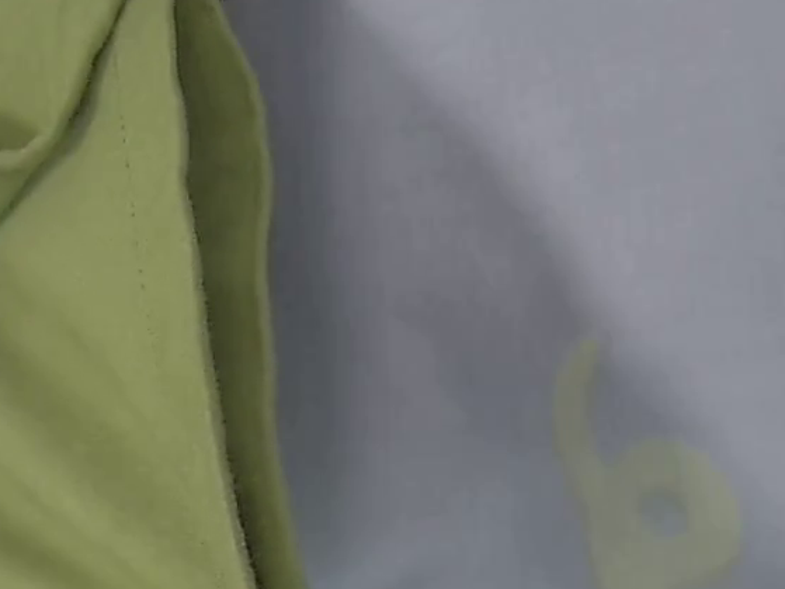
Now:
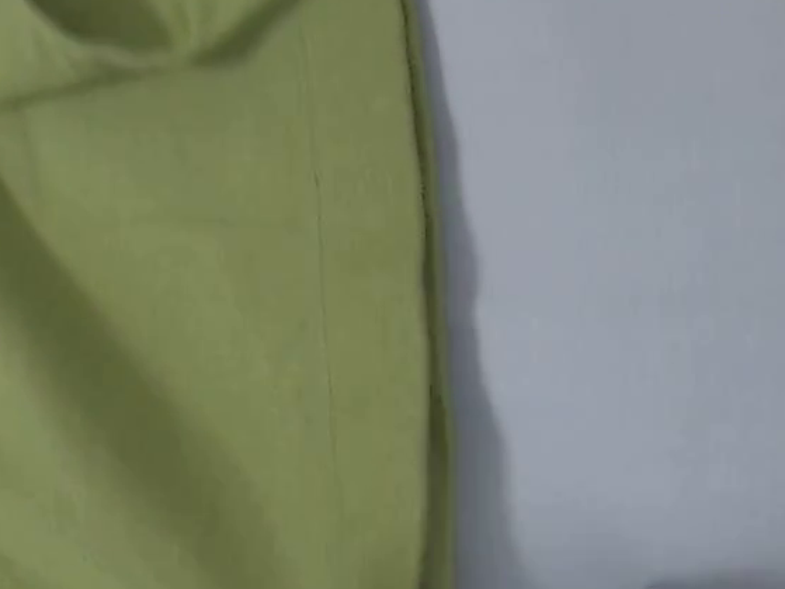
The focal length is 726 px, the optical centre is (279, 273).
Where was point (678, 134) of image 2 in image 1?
out of view
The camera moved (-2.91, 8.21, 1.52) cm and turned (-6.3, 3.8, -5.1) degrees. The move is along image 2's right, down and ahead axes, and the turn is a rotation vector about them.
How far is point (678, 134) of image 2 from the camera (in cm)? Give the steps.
Match in image 1: out of view, so can't triangulate
Estimated depth ≈ 8.7 cm
